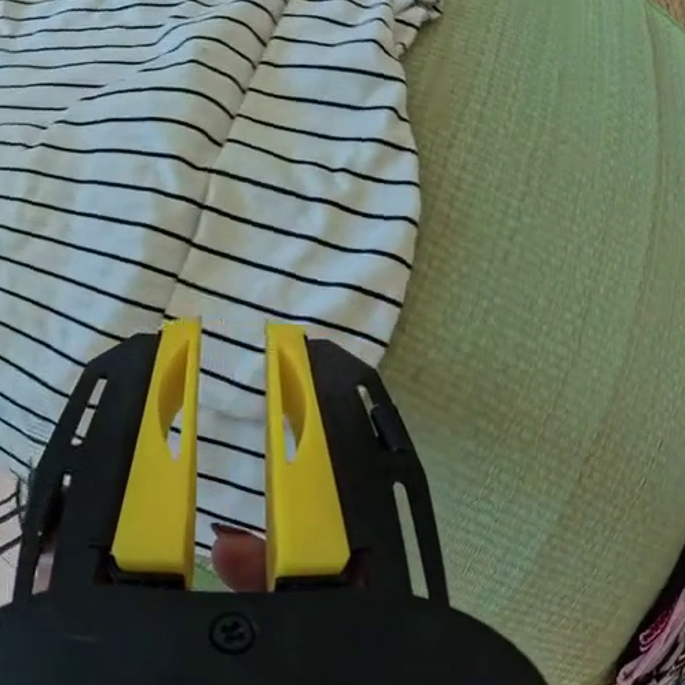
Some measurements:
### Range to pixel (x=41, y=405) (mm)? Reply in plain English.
The depth of pixel (x=41, y=405) is 205 mm.

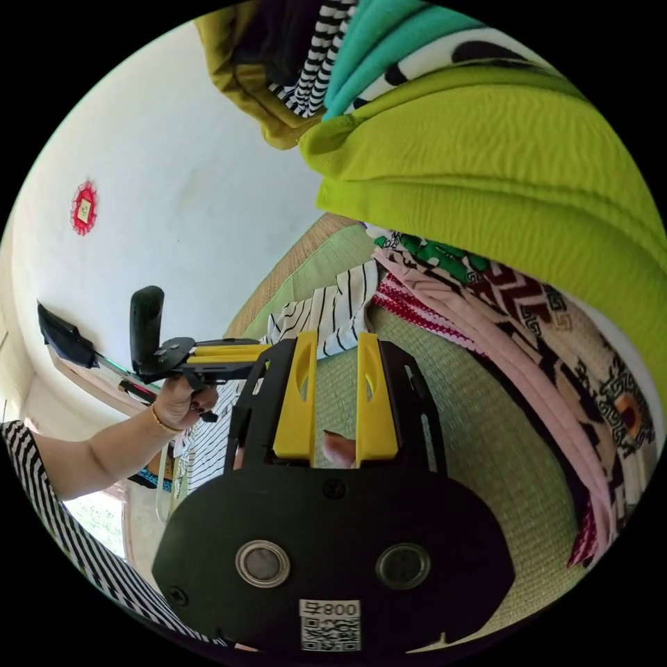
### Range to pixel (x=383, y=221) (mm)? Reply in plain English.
The depth of pixel (x=383, y=221) is 77 mm.

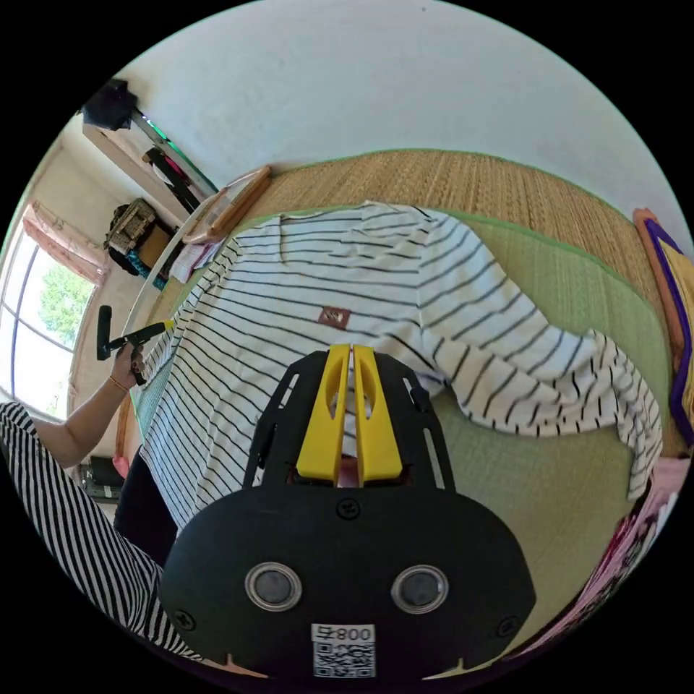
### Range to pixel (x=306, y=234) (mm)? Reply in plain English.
The depth of pixel (x=306, y=234) is 312 mm.

